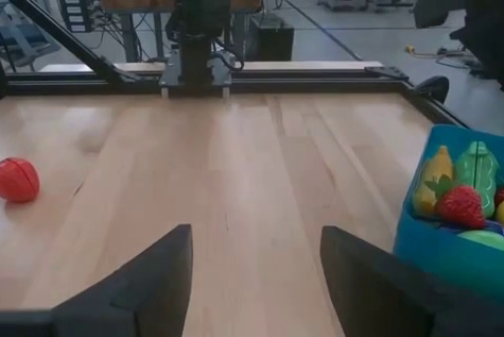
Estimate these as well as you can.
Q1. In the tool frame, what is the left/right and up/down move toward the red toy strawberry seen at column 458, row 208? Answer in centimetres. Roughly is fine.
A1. Right 19 centimetres; down 6 centimetres.

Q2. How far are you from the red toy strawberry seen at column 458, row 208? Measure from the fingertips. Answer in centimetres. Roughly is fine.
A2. About 26 centimetres.

